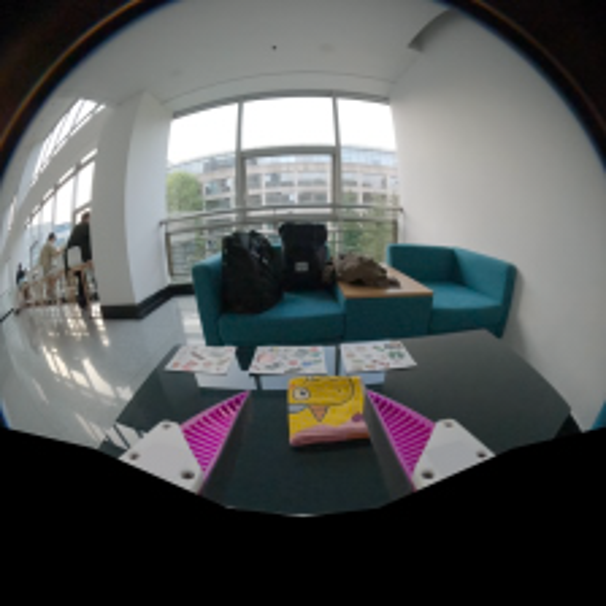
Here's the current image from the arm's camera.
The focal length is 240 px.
Taking depth into account, the spot at pixel (344, 131) and the spot at pixel (488, 201) are 7 feet apart.
The distance from the camera to the spot at pixel (488, 201) is 4 feet.
The depth of the spot at pixel (317, 255) exceeds that of the spot at pixel (204, 417) by 4 feet.
Measured point to point, the spot at pixel (144, 196) and the spot at pixel (317, 255) are 8 feet apart.
The difference in camera distance, the spot at pixel (344, 131) minus the spot at pixel (390, 377), is 6 feet.
